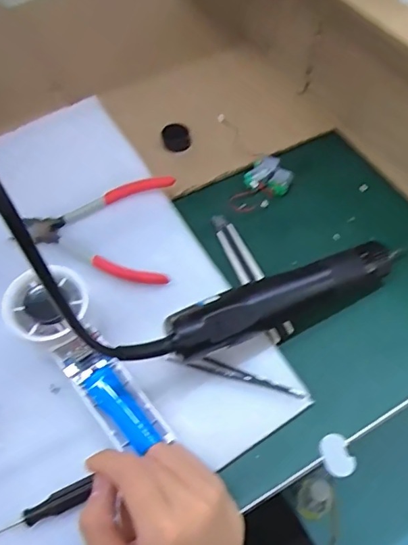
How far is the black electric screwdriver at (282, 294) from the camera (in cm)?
37.1
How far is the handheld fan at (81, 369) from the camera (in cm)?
34.6
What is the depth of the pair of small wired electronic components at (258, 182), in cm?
47.6
